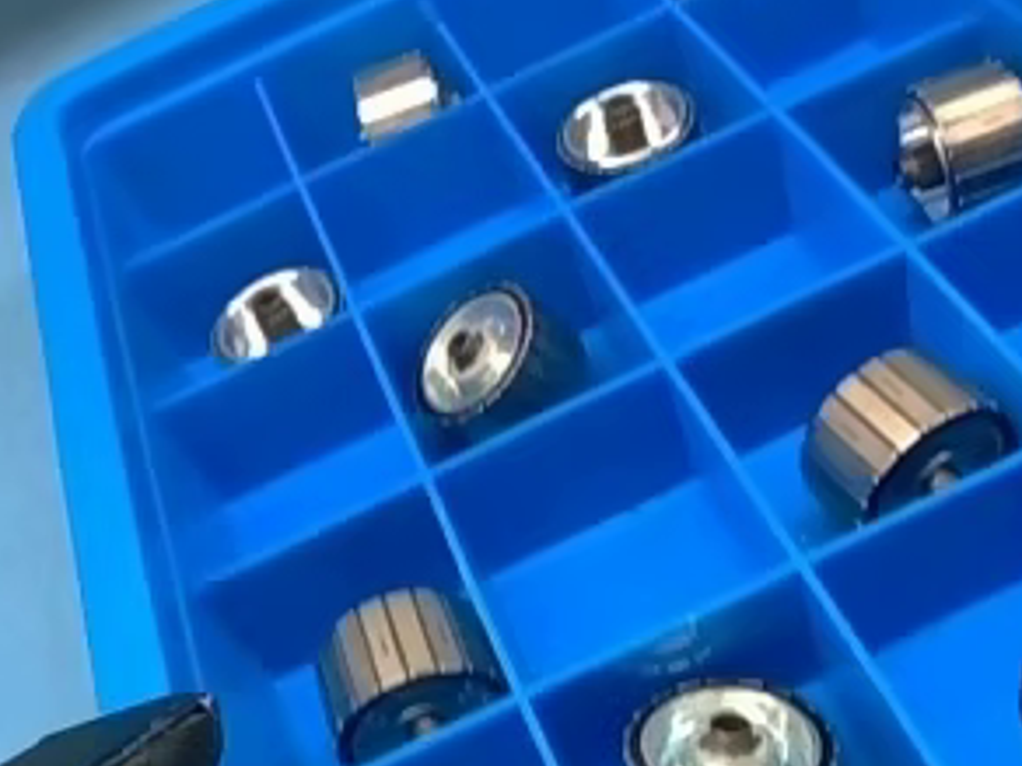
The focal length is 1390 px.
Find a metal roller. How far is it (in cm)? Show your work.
Location: (404, 666)
Edges: (328, 699), (477, 629)
Size in the image = √((477 − 328)² + (699 − 629)²) = 165 px
Real size ≈ 3.0 cm
Depth = focal length × real size / size in the image = 1390 × 3.0 / 165 = 25.3 cm
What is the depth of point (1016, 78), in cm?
29.0
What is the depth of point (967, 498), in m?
0.232
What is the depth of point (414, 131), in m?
0.338
